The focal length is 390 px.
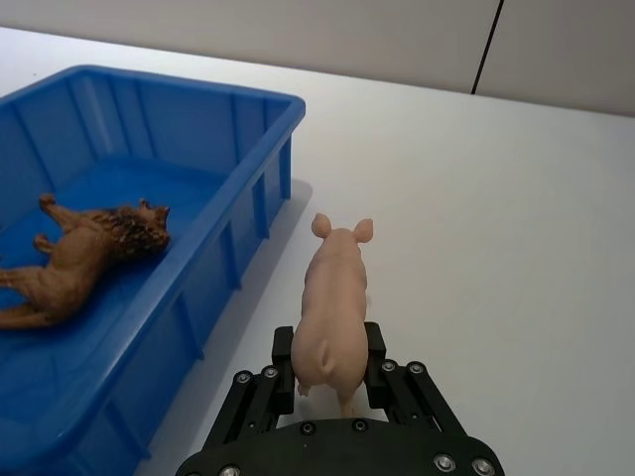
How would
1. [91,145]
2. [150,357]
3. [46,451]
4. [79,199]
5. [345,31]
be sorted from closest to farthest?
[46,451], [150,357], [79,199], [91,145], [345,31]

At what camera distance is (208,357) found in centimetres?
19.6

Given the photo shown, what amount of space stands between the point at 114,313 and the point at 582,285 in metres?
0.283

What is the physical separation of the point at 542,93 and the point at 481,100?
76 millimetres

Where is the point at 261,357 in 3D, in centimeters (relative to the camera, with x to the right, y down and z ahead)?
(-2.8, 6.1, 19.9)

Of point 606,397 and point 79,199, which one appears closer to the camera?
point 606,397

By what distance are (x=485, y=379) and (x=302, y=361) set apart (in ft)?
0.347

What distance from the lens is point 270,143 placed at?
8.66 inches

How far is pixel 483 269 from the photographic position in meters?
0.255

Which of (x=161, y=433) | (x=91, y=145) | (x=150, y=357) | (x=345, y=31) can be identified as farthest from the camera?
(x=345, y=31)

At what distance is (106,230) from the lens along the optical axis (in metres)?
0.213

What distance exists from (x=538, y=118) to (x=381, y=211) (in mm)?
270

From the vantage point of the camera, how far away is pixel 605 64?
43.2 centimetres

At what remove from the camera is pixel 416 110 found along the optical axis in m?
0.433

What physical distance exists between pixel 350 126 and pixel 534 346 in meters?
0.266

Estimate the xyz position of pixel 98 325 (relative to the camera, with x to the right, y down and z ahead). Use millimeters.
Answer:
(-114, 46, 203)

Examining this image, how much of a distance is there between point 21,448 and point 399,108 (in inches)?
16.75

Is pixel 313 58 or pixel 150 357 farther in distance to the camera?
pixel 313 58

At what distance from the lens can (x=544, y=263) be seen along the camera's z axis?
10.30 inches

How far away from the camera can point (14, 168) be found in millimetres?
246

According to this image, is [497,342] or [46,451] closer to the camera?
[46,451]

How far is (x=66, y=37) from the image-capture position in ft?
1.817

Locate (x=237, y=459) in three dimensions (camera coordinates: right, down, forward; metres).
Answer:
(-0.020, 0.058, 0.101)
